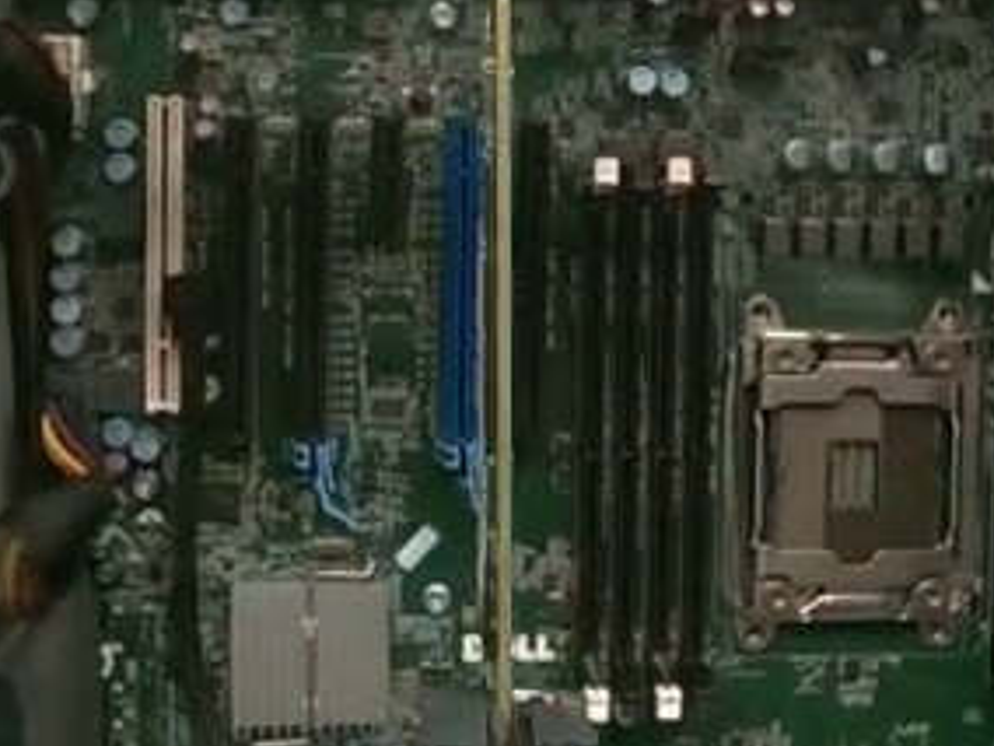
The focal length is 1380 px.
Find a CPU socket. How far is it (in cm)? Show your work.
Position in the image: (855, 429)
Edges: (857, 623), (861, 339)
Apparent size = √((861 − 857)² + (623 − 339)²) = 284 px
Actual size ≈ 8.2 cm
Distance = focal length × actual size / apparent size = 1380 × 8.2 / 284 = 39.8 cm
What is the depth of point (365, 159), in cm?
38.8
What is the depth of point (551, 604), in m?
0.397
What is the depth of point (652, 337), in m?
0.394
